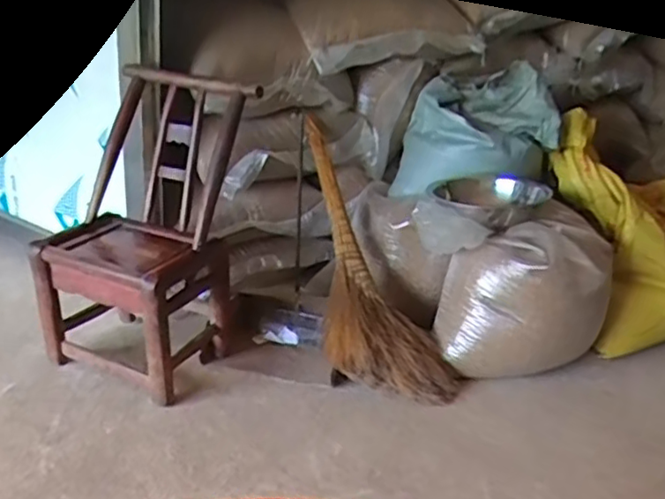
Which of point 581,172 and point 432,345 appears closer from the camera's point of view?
point 432,345

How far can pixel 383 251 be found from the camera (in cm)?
162.0

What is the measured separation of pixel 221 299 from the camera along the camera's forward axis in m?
1.442

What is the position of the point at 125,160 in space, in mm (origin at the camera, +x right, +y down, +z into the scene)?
(-516, -223, 1597)

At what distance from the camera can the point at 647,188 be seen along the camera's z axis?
213.9cm

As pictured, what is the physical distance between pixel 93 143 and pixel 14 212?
451 mm

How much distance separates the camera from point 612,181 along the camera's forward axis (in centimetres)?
161.1

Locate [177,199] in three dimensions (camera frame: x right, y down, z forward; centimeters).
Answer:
(-35.5, -11.4, 147.1)

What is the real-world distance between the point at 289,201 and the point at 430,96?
45.3cm

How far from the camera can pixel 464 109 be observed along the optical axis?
1.625 m

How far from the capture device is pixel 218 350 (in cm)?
150.9

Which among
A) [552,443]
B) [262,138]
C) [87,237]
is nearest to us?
[552,443]

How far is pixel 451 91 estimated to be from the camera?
5.288 ft

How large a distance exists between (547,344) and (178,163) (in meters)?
0.936

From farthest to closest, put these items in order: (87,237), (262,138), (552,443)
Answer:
(262,138)
(87,237)
(552,443)

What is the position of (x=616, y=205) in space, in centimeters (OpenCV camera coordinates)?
(72.5, -11.2, 163.7)

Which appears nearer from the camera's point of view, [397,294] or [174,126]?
[174,126]

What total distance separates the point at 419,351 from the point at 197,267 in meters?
0.527

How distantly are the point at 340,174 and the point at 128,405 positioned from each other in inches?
32.91

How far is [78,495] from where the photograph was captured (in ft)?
3.568

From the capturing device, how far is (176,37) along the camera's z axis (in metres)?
1.865

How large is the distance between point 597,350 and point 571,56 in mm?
765

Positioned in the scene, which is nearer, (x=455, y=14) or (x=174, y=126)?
(x=174, y=126)
